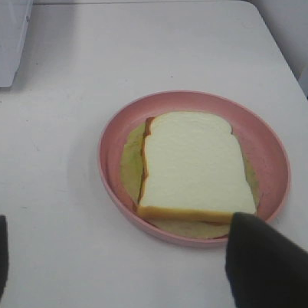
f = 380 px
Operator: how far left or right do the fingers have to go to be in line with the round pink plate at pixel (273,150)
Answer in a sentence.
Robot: The horizontal offset in the image from the tool tip to the round pink plate at pixel (273,150) is 7.2 in right.
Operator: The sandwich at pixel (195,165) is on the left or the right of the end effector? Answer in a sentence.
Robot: The lateral correction needed for the sandwich at pixel (195,165) is to the right.
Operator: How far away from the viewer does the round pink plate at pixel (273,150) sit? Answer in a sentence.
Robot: In camera coordinates, the round pink plate at pixel (273,150) has a depth of 17.2 in.
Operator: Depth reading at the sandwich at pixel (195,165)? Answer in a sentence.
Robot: Relative to the camera, the sandwich at pixel (195,165) sits at a depth of 15.2 in.
